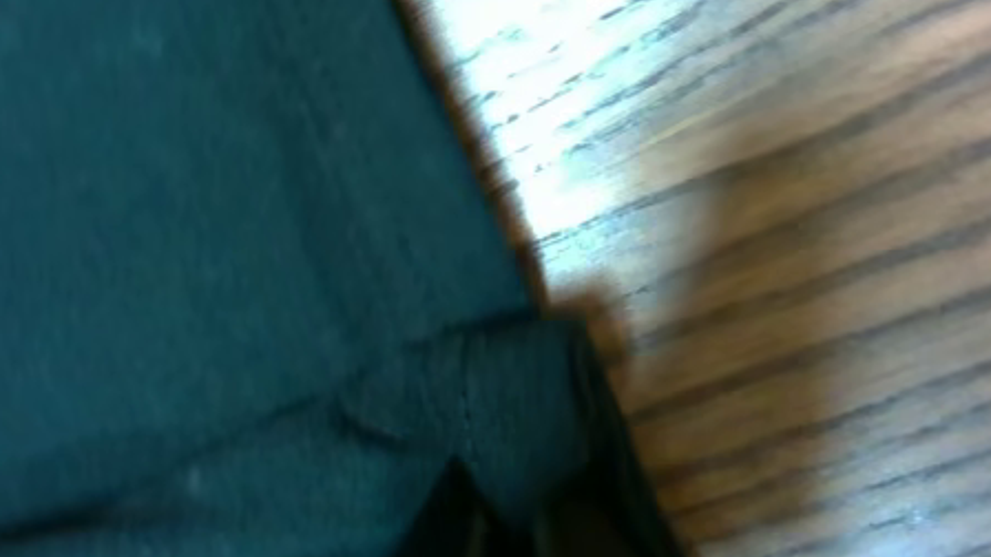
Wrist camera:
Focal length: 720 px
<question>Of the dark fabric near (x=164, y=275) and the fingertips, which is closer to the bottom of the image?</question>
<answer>The fingertips.</answer>
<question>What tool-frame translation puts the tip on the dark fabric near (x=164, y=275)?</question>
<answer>Left 5.2 centimetres; up 1.8 centimetres; forward 2.3 centimetres.</answer>
